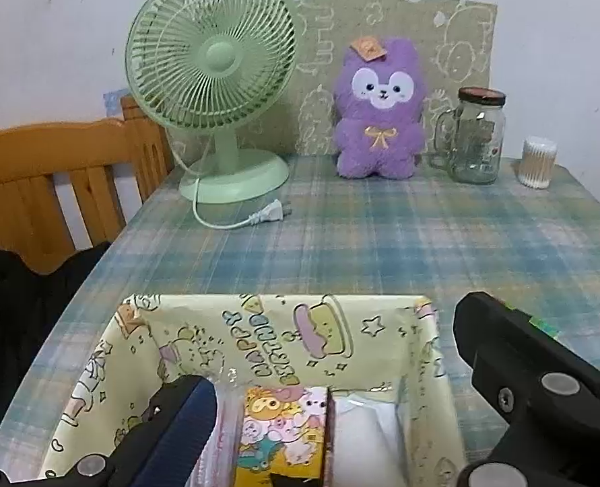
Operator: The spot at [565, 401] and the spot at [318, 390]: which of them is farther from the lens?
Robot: spot at [318, 390]
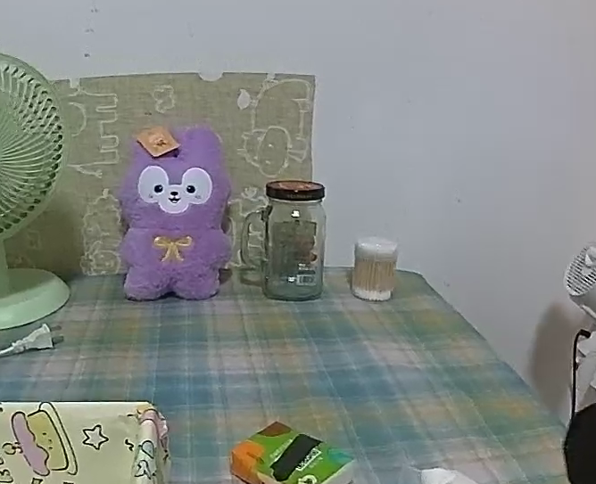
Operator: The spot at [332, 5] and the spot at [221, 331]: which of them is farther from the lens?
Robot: spot at [332, 5]
